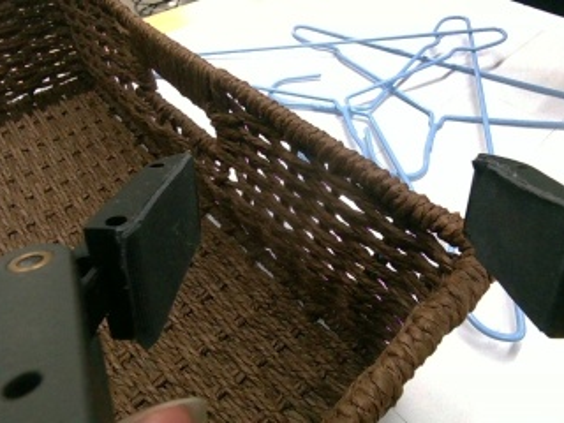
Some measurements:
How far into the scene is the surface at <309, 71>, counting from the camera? 0.395 m
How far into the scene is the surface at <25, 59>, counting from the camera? 0.332 m
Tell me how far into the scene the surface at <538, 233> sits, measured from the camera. 0.075 m
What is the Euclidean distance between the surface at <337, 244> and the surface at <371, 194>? 0.038 m
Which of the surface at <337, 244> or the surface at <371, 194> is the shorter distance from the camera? The surface at <371, 194>
